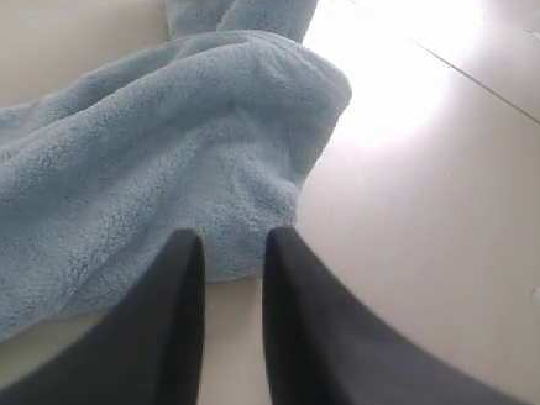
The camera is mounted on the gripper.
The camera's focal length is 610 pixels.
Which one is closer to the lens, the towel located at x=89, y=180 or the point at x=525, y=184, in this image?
the towel located at x=89, y=180

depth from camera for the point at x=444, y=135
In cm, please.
Approximately 61.8 cm.

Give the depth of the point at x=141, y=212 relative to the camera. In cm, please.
31.3 cm.

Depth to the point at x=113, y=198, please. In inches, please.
Maybe 12.3 in.

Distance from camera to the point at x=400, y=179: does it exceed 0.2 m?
Yes

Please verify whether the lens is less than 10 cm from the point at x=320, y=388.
Yes

